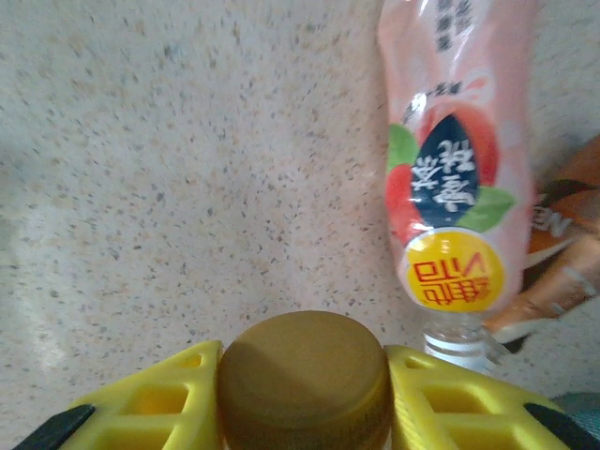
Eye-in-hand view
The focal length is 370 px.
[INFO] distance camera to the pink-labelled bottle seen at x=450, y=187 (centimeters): 15.7
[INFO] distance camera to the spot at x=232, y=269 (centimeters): 20.4
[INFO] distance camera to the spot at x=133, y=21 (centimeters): 17.6
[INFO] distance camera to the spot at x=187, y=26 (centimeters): 18.0
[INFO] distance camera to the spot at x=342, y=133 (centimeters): 20.3
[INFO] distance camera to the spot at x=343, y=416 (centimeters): 7.1
